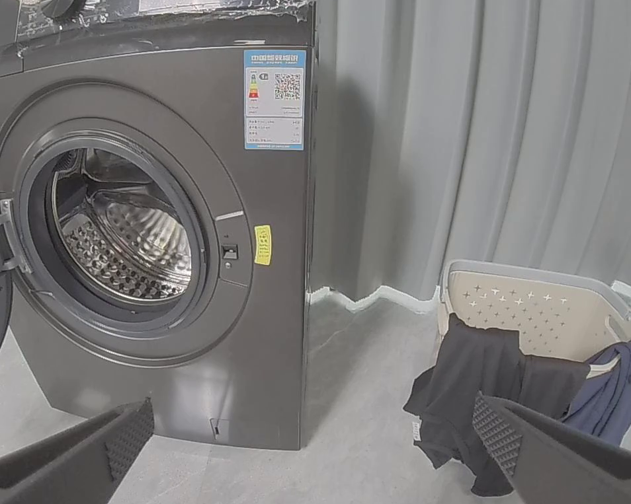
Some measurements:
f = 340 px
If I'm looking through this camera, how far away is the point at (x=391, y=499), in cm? 57.4 cm or so.
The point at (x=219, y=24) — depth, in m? Maybe 0.312 m.
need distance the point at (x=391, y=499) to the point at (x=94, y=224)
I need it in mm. Somewhere around 815 mm.
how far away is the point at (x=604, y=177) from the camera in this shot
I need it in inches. Looks like 36.8 in.
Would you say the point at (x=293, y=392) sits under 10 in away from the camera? no
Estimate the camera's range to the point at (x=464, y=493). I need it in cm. Depth: 57.1 cm.
